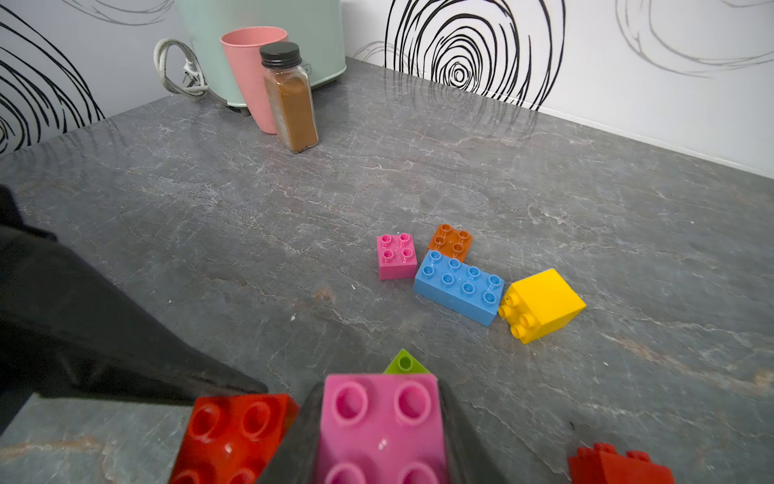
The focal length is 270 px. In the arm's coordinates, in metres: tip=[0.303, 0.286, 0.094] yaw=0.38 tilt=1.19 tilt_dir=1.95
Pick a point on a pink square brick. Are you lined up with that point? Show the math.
Pink square brick: pixel (380, 422)
Going straight down, the gripper lands at: (381, 395)
Gap right in the picture: about 0.001 m
Gap up in the picture: about -0.012 m
Picture right, in the arm's axes = (cos(yaw), sin(yaw)) = (cos(0.38), sin(0.38)) = (0.929, 0.371)
Picture up, in the arm's axes = (-sin(yaw), cos(yaw)) = (-0.371, 0.929)
Move = gap right * picture right + gap up * picture up = 0.001 * (0.929, 0.371) + (-0.012) * (-0.371, 0.929) = (0.005, -0.011) m
New position = tip + move = (0.303, 0.286) + (0.005, -0.011) = (0.308, 0.275) m
Distance to move = sqrt(0.005^2 + (-0.011)^2) = 0.012 m
Lined up (within 0.02 m)? 0.012 < 0.02, so yes
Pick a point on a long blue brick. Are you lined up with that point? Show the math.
Long blue brick: pixel (450, 281)
Going straight down, the gripper lands at: (381, 395)
Gap right in the picture: about 0.052 m
Gap up in the picture: about 0.093 m
Picture right, in the arm's axes = (cos(yaw), sin(yaw)) = (cos(0.38), sin(0.38)) = (0.929, 0.371)
Picture up, in the arm's axes = (-sin(yaw), cos(yaw)) = (-0.371, 0.929)
Move = gap right * picture right + gap up * picture up = 0.052 * (0.929, 0.371) + 0.093 * (-0.371, 0.929) = (0.014, 0.106) m
New position = tip + move = (0.303, 0.286) + (0.014, 0.106) = (0.317, 0.392) m
Distance to move = sqrt(0.014^2 + 0.106^2) = 0.107 m
Lined up (within 0.02 m)? 0.107 >= 0.02, so no
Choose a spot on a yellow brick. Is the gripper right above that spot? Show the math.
Yellow brick: pixel (541, 303)
Going straight down, the gripper lands at: (381, 395)
Gap right in the picture: about 0.110 m
Gap up in the picture: about 0.069 m
Picture right, in the arm's axes = (cos(yaw), sin(yaw)) = (cos(0.38), sin(0.38)) = (0.929, 0.371)
Picture up, in the arm's axes = (-sin(yaw), cos(yaw)) = (-0.371, 0.929)
Move = gap right * picture right + gap up * picture up = 0.110 * (0.929, 0.371) + 0.069 * (-0.371, 0.929) = (0.077, 0.105) m
New position = tip + move = (0.303, 0.286) + (0.077, 0.105) = (0.380, 0.391) m
Distance to move = sqrt(0.077^2 + 0.105^2) = 0.130 m
Lined up (within 0.02 m)? 0.130 >= 0.02, so no
